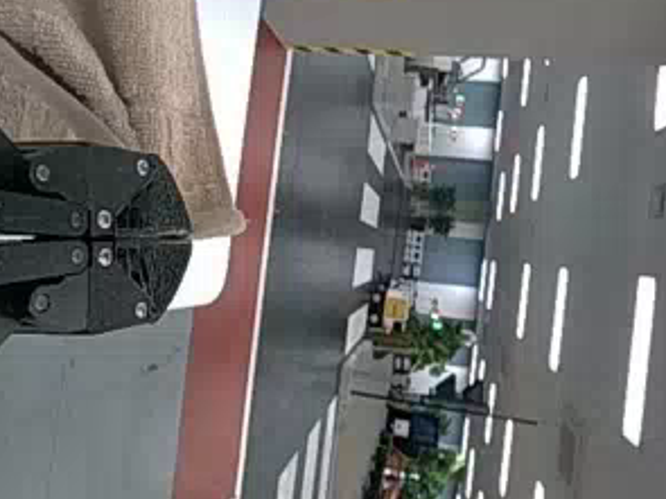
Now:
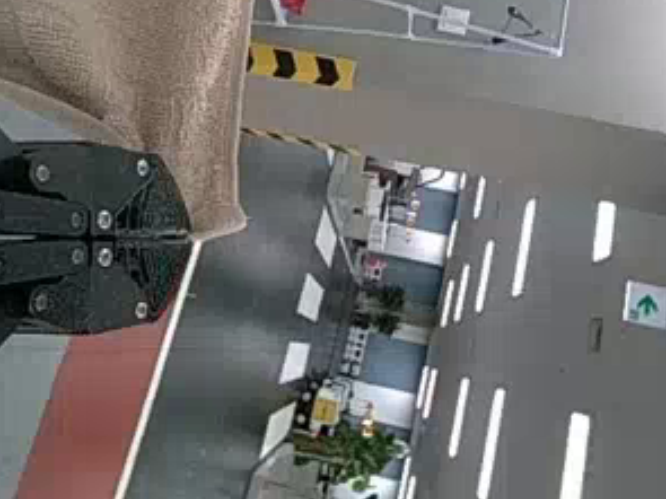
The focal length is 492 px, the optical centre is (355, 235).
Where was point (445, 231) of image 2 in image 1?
[491, 124]
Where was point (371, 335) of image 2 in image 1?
[427, 236]
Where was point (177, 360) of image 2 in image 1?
[273, 269]
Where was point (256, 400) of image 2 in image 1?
[334, 303]
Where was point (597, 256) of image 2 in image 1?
[658, 125]
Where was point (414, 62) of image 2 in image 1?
out of view
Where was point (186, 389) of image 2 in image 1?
[283, 294]
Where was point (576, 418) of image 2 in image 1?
[643, 282]
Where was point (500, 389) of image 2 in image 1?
[563, 268]
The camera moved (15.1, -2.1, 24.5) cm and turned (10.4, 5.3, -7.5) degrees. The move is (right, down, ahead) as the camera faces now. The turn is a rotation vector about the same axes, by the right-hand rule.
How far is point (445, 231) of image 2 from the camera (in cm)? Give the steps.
Match in image 1: (491, 124)
Lens distortion: small
Without the rotation = (491, 124) rotated by (-10.4, -5.3, 7.5) degrees = (448, 231)
Shift in x = 448 - 445 = 3 px, too small to triangulate
Estimated depth ≈ 1402.3 cm
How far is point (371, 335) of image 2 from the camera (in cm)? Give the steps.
Match in image 1: (427, 236)
Lens distortion: small
Without the rotation = (427, 236) rotated by (-10.4, -5.3, 7.5) degrees = (375, 332)
Shift in x = 375 - 371 = 4 px, too small to triangulate
Estimated depth ≈ 1450.7 cm
